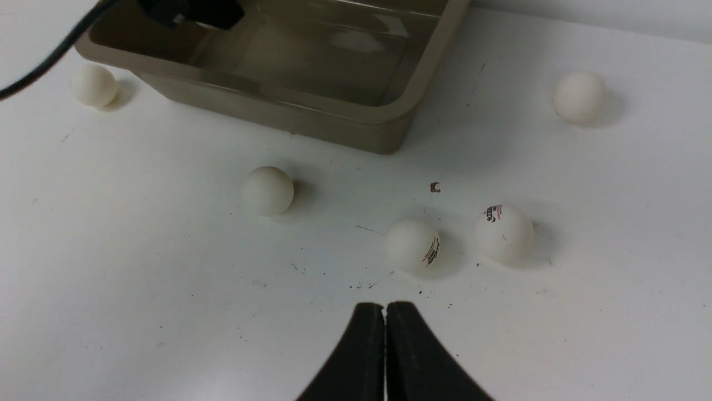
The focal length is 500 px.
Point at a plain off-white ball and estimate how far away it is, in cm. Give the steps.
Location: (579, 91)
Opposite edges: (580, 71), (580, 123)
Span in the image = 123 - 71 = 52 px
Real span ≈ 4.0 cm
Depth = focal length * real span / span in the image = 500 * 4.0 / 52 = 38.5 cm
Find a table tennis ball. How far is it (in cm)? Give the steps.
Location: (268, 187)
Opposite edges: (250, 173), (286, 209)
Span in the image = sqrt((286 - 250)^2 + (209 - 173)^2) = 51 px
Real span ≈ 3.9 cm
Depth = focal length * real span / span in the image = 500 * 3.9 / 51 = 38.2 cm
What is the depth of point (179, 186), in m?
0.44
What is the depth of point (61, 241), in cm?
42.9
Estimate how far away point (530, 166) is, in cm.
39.8
